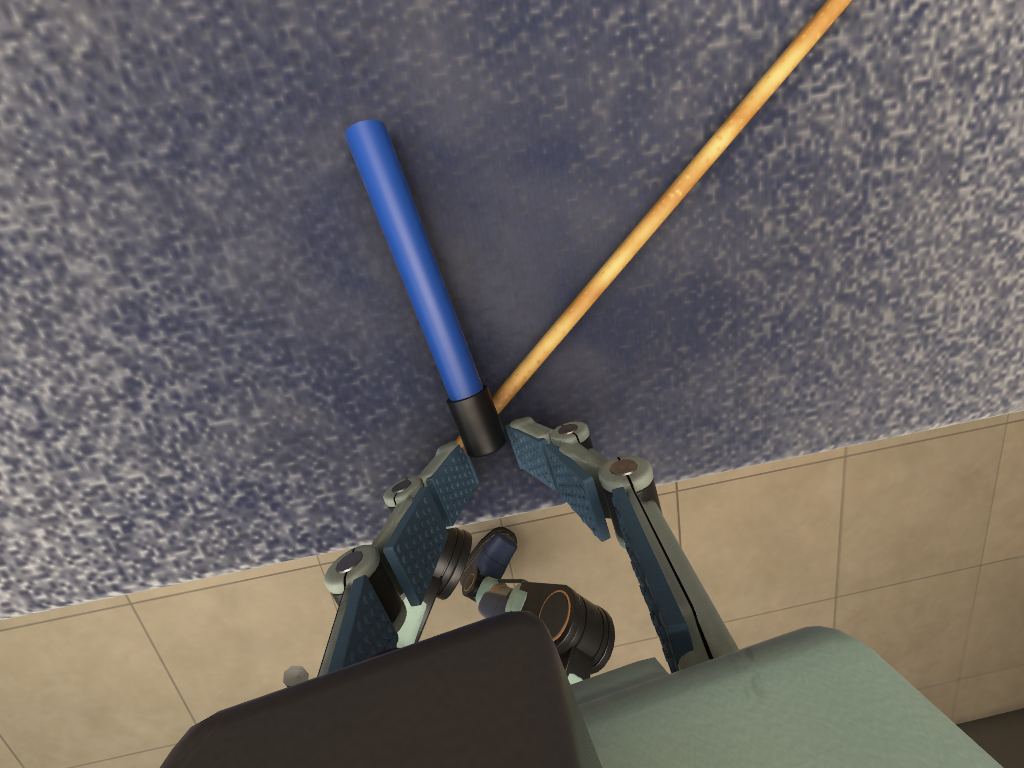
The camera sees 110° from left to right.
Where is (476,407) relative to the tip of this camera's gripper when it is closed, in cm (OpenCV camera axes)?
(-0.7, -2.8, -1.1)

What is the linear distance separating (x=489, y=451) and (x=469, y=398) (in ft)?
0.085

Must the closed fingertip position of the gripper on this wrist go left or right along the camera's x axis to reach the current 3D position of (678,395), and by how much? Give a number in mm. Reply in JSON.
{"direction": "right", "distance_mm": 94}

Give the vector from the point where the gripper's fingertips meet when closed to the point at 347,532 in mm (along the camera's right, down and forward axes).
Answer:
(-77, 39, 20)

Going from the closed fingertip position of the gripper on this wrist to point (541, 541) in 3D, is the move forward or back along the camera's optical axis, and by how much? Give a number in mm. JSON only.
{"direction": "forward", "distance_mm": 847}

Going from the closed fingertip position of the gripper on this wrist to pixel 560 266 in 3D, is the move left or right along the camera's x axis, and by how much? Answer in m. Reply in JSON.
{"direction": "right", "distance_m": 0.031}

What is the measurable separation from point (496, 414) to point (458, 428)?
1.8 cm

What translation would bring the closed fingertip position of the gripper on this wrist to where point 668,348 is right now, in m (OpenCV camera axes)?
(0.086, -0.056, 0.010)

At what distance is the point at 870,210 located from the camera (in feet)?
0.559

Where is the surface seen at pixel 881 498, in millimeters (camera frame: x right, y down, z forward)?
(1106, 343, 1080)

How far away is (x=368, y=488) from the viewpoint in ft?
0.599

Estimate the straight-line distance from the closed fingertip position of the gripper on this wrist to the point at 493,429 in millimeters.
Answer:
19

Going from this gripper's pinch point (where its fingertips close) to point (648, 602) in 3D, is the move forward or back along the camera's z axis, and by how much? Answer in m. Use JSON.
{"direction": "back", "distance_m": 0.089}

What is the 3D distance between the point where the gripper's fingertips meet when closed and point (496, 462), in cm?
1.7

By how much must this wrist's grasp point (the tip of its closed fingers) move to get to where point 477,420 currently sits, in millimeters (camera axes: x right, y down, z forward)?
(-6, -22, -10)

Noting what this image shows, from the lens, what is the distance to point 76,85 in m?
0.134

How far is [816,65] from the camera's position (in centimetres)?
15.4

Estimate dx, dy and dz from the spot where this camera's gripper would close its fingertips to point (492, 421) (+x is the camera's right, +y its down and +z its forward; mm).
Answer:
(0, -21, -6)

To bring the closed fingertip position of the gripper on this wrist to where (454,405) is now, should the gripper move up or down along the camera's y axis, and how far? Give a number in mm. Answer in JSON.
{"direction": "up", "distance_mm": 29}
